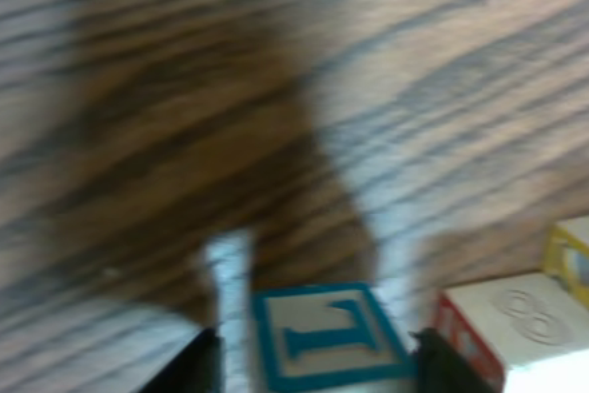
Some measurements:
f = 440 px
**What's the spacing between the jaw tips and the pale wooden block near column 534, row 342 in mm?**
50

